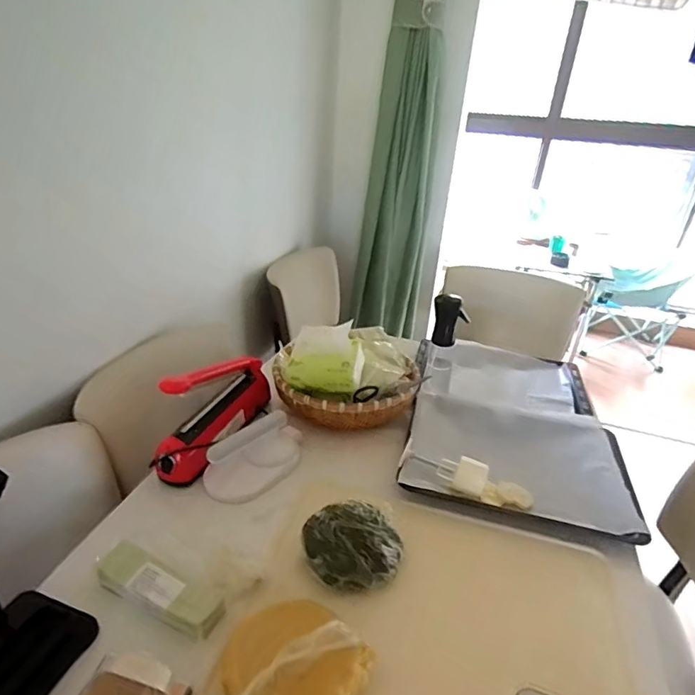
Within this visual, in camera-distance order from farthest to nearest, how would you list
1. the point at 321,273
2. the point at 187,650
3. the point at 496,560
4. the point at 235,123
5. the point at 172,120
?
the point at 321,273 → the point at 235,123 → the point at 172,120 → the point at 496,560 → the point at 187,650

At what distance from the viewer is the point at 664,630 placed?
0.983 meters

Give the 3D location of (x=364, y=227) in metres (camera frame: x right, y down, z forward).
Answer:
(0.064, -0.466, 1.938)

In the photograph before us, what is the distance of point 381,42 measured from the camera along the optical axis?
1.932 metres

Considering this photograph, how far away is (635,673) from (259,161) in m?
1.464

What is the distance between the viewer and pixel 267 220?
159.7 centimetres

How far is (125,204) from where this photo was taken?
106.4 cm

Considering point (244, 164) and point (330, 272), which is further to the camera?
point (330, 272)

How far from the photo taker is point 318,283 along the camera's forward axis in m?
1.781

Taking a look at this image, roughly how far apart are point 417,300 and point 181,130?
1.124 m

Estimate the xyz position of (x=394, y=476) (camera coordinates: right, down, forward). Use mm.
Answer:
(80, 220, 842)

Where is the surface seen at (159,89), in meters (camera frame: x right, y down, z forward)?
(-0.432, -0.589, 1.129)

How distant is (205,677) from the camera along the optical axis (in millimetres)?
565

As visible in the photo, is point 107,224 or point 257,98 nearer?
point 107,224

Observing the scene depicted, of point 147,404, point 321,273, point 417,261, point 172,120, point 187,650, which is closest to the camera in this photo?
point 187,650

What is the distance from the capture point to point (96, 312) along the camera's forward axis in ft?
3.479

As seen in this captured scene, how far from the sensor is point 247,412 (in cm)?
97.0

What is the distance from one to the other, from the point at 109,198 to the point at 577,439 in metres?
1.057

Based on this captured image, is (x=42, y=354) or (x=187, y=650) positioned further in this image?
(x=42, y=354)

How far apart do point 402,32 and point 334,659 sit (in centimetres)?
177.6

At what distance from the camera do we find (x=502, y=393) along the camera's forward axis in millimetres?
1127

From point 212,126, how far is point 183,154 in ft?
0.437

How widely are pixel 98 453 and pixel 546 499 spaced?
77.4 cm
